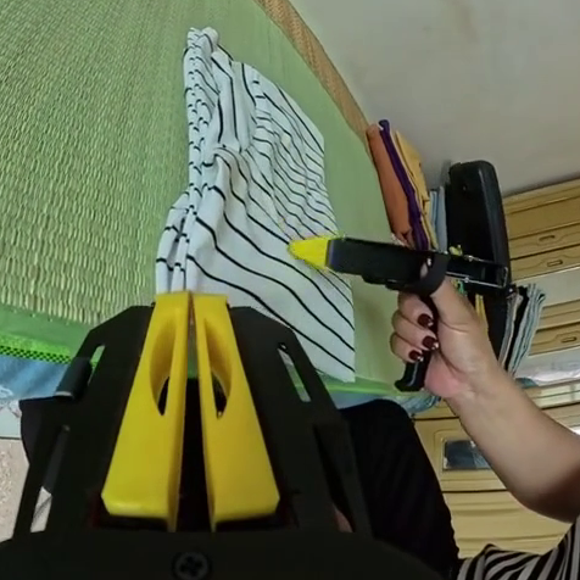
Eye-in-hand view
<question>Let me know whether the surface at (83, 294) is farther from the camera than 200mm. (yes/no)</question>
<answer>Yes.</answer>
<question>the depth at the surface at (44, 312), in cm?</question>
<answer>23cm.</answer>
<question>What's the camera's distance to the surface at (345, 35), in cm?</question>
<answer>148cm.</answer>
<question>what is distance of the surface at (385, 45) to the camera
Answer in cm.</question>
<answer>152cm.</answer>
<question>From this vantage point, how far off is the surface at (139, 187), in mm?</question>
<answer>358mm.</answer>
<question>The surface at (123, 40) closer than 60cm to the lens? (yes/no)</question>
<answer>Yes.</answer>
